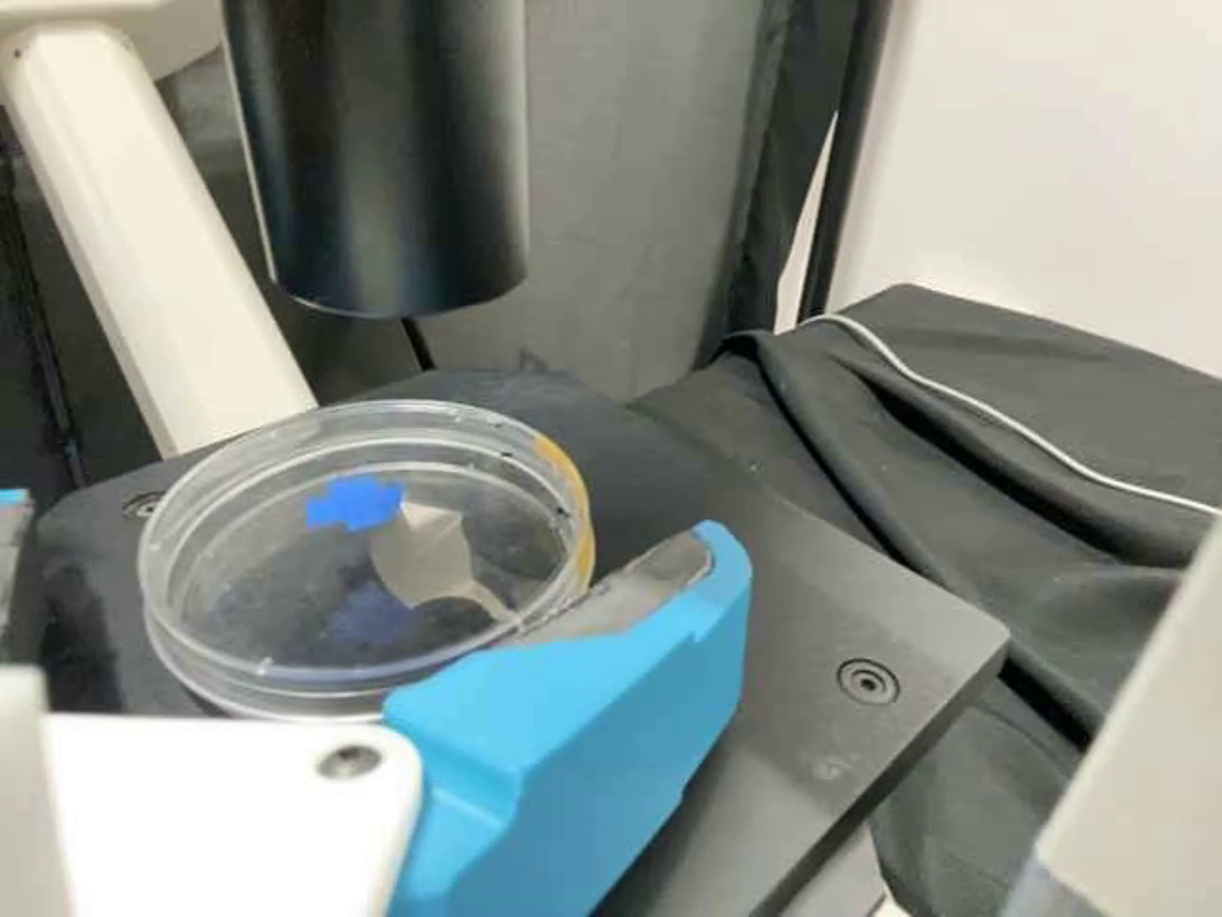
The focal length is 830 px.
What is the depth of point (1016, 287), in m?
0.85
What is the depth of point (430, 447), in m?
0.22
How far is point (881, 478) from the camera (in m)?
0.57
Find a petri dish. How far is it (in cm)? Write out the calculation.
Location: (354, 545)
Edges: (164, 662), (544, 438)
Apparent size = √((544 - 164)² + (662 - 438)²) = 441 px
Actual size ≈ 9.5 cm
Depth = focal length × actual size / apparent size = 830 × 9.5 / 441 = 17.9 cm
